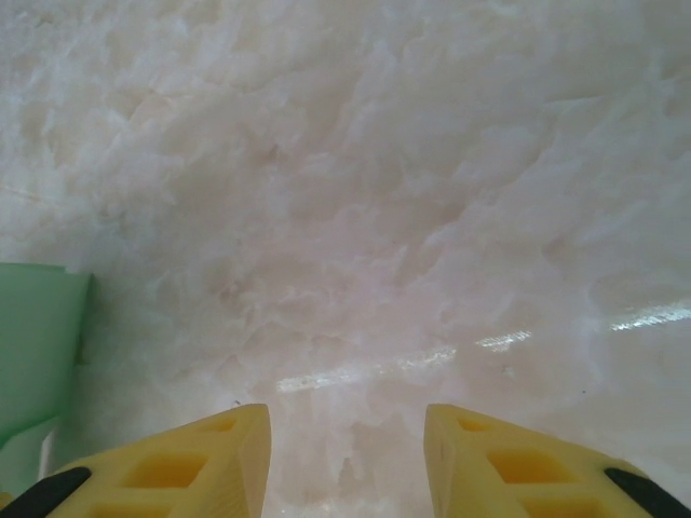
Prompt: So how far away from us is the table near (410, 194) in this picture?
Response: 21.5 centimetres

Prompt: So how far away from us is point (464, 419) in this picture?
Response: 8.1 centimetres

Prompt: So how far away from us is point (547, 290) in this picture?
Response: 18.4 centimetres

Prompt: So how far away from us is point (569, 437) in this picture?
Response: 17.3 centimetres

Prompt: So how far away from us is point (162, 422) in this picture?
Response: 26.3 centimetres

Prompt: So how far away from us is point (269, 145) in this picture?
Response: 25.4 centimetres

